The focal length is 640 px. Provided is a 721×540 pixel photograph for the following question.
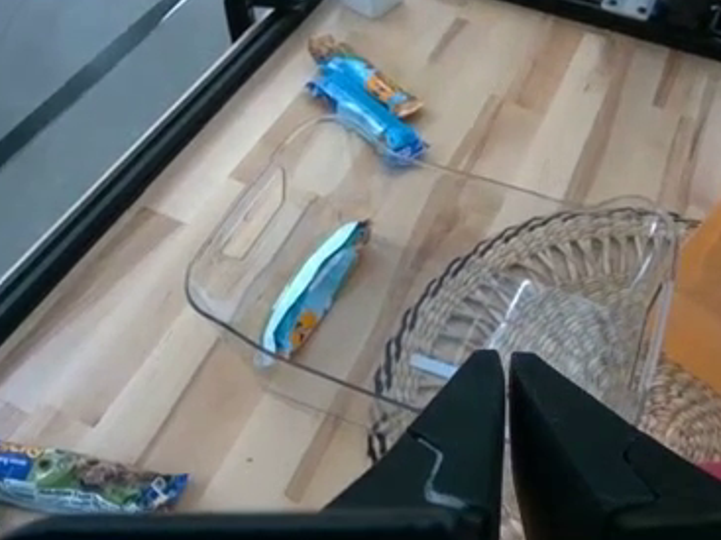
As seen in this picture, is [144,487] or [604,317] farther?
[604,317]

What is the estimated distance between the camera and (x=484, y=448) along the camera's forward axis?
6.9 centimetres

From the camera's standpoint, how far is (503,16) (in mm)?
652

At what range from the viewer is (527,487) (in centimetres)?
8.6

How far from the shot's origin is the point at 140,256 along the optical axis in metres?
0.507

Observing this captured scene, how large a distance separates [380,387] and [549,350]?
119mm

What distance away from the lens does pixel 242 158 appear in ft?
1.833

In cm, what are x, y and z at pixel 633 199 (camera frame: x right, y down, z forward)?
(22.8, -5.9, 50.5)

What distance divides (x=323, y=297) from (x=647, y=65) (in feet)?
1.335

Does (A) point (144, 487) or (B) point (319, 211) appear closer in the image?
(A) point (144, 487)

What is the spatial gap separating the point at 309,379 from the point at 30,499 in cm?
17.2

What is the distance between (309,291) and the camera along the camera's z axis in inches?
17.47

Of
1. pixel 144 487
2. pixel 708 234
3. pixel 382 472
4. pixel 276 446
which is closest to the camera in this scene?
pixel 382 472

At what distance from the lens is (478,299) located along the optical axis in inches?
18.04

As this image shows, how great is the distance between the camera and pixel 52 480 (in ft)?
1.287

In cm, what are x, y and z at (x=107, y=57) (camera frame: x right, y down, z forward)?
(-74.1, -62.9, 199.2)

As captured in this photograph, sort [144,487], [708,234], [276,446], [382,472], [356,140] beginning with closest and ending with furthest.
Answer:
[382,472] → [144,487] → [276,446] → [708,234] → [356,140]

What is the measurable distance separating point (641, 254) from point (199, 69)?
1.707 metres

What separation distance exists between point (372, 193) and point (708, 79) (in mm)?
355

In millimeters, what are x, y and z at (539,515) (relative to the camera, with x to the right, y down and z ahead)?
(23, 32, 80)

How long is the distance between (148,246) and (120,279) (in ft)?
0.109

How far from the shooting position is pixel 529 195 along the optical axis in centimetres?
51.5
